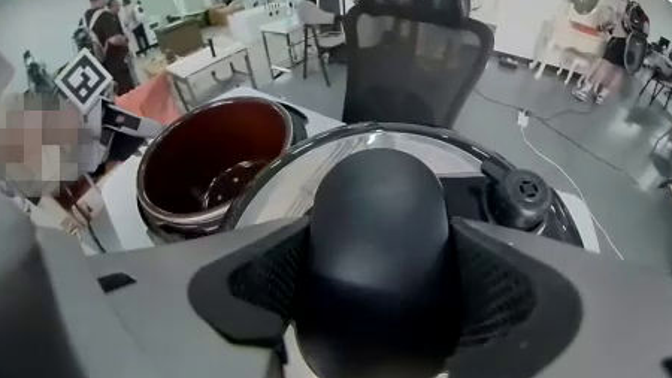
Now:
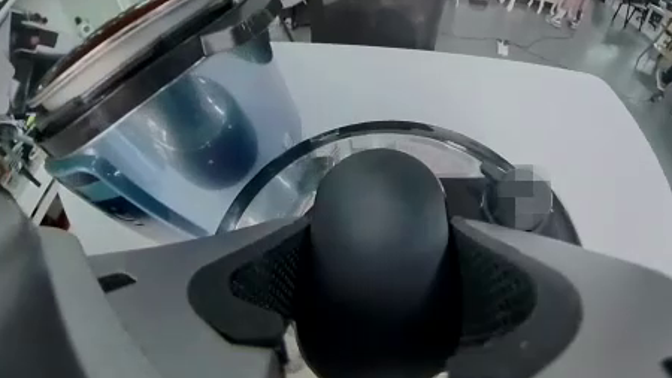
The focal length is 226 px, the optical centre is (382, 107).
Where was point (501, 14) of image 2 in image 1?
[528, 80]
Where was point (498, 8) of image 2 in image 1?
[526, 73]
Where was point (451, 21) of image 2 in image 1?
[478, 82]
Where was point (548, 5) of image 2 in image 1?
[577, 76]
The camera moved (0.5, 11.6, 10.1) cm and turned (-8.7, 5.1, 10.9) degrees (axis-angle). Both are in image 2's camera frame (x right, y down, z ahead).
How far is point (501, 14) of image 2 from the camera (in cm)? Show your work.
In image 1: (528, 80)
Lens distortion: too large to triangulate
Depth: about 259.2 cm
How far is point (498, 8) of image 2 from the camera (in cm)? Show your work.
In image 1: (526, 73)
Lens distortion: too large to triangulate
Depth: about 272.8 cm
